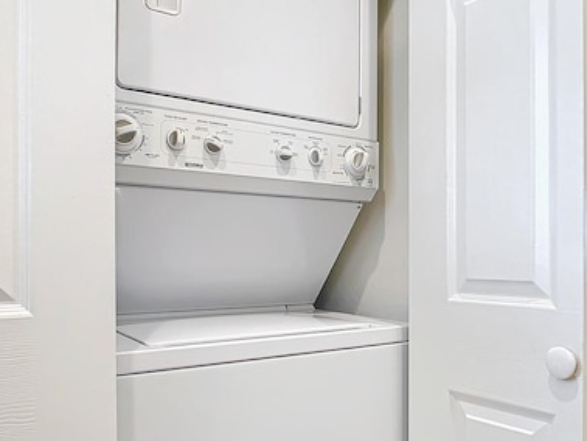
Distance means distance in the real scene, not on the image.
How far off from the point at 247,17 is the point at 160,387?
862mm

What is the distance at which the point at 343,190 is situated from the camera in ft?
5.09

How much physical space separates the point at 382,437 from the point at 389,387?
12 centimetres

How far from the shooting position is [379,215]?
163 cm

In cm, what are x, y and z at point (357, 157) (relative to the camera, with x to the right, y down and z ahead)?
(17, -16, 154)

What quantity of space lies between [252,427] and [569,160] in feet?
2.67

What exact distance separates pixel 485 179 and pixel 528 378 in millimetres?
421

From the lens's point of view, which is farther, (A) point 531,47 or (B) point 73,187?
(A) point 531,47

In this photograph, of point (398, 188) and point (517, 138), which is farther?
point (398, 188)

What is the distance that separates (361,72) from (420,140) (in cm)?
32

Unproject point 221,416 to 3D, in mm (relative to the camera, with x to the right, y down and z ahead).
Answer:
(-145, 396, 1131)

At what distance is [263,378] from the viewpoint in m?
1.19

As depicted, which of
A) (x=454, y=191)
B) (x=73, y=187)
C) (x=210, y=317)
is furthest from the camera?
(x=210, y=317)

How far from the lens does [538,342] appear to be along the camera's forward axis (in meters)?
1.09

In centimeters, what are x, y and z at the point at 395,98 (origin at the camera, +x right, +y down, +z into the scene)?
(28, -33, 161)

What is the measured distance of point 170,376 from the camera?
1080 mm

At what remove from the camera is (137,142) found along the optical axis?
122cm

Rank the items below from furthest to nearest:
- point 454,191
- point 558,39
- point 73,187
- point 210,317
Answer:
1. point 210,317
2. point 454,191
3. point 558,39
4. point 73,187

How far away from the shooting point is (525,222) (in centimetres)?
113

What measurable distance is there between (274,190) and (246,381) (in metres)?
0.50

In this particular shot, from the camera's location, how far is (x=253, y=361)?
118 centimetres

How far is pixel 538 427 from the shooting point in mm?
1086
